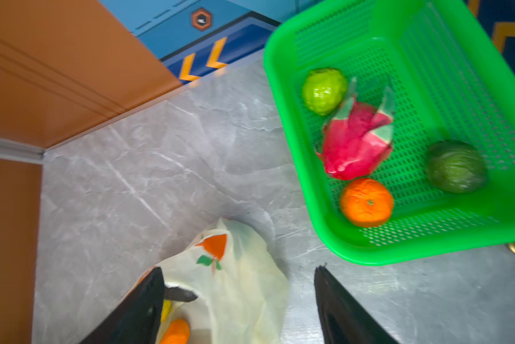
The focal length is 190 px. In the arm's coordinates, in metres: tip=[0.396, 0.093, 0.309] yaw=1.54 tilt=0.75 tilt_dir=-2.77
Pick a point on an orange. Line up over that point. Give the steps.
Orange: pixel (366, 198)
Where the gripper would land: (292, 226)
Offset right in the picture ≈ 0.115 m
Offset up in the picture ≈ 0.044 m
Picture right, in the arm's axes = (cos(yaw), sin(yaw)) = (cos(1.54), sin(1.54)) = (0.031, 1.000)
Picture up, in the arm's axes = (-sin(yaw), cos(yaw)) = (-1.000, 0.031)
Move = offset right * picture right + offset up * picture up = 0.115 * (0.031, 1.000) + 0.044 * (-1.000, 0.031) = (-0.040, 0.116) m
Goal = tip + move = (0.396, 0.093) + (-0.040, 0.116) = (0.356, 0.209) m
Distance to move = sqrt((-0.040)^2 + 0.116^2) = 0.123 m
Lined up to begin with (within 0.02 m)? 0.123 >= 0.02, so no
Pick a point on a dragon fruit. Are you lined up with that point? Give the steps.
Dragon fruit: pixel (357, 130)
Where the gripper would land: (292, 226)
Offset right in the picture ≈ 0.104 m
Offset up in the picture ≈ 0.129 m
Picture right, in the arm's axes = (cos(yaw), sin(yaw)) = (cos(1.54), sin(1.54)) = (0.031, 1.000)
Picture up, in the arm's axes = (-sin(yaw), cos(yaw)) = (-1.000, 0.031)
Move = offset right * picture right + offset up * picture up = 0.104 * (0.031, 1.000) + 0.129 * (-1.000, 0.031) = (-0.126, 0.108) m
Goal = tip + move = (0.396, 0.093) + (-0.126, 0.108) = (0.270, 0.201) m
Distance to move = sqrt((-0.126)^2 + 0.108^2) = 0.166 m
Lined up (within 0.02 m)? 0.166 >= 0.02, so no
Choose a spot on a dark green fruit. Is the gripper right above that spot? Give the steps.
Dark green fruit: pixel (456, 166)
Where the gripper would land: (292, 226)
Offset right in the picture ≈ 0.224 m
Offset up in the picture ≈ 0.081 m
Picture right, in the arm's axes = (cos(yaw), sin(yaw)) = (cos(1.54), sin(1.54)) = (0.031, 1.000)
Picture up, in the arm's axes = (-sin(yaw), cos(yaw)) = (-1.000, 0.031)
Move = offset right * picture right + offset up * picture up = 0.224 * (0.031, 1.000) + 0.081 * (-1.000, 0.031) = (-0.074, 0.227) m
Goal = tip + move = (0.396, 0.093) + (-0.074, 0.227) = (0.322, 0.320) m
Distance to move = sqrt((-0.074)^2 + 0.227^2) = 0.239 m
Lined up (within 0.02 m)? 0.239 >= 0.02, so no
